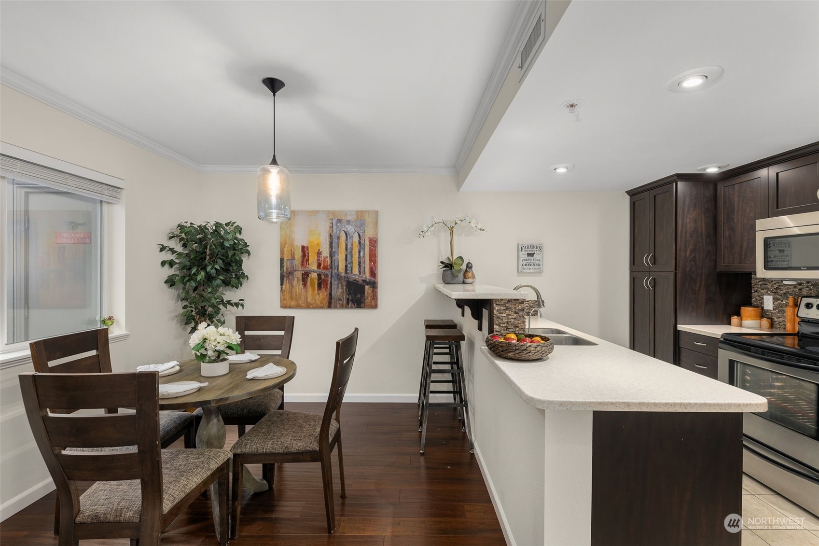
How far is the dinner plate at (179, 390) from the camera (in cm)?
180.9
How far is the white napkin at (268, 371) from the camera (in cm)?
212.5
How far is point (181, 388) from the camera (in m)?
1.77
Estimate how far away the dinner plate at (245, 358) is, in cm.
249.2
